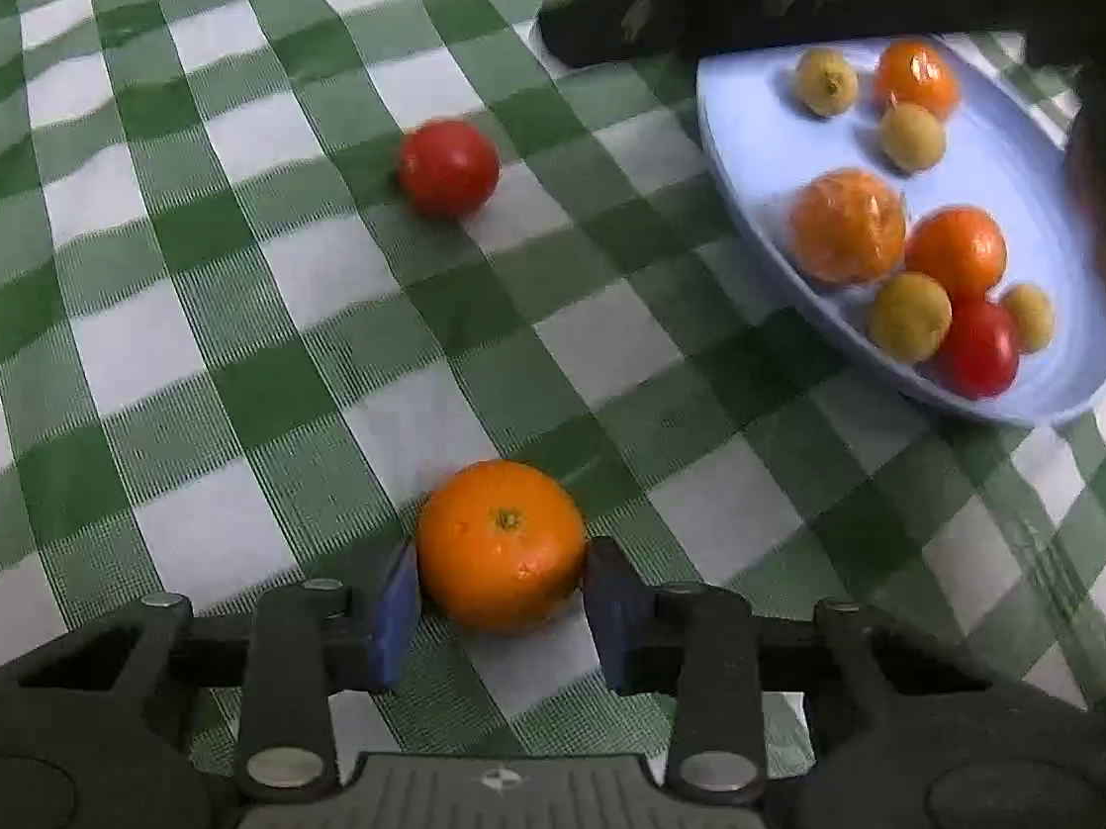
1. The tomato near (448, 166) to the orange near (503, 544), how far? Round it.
5 in
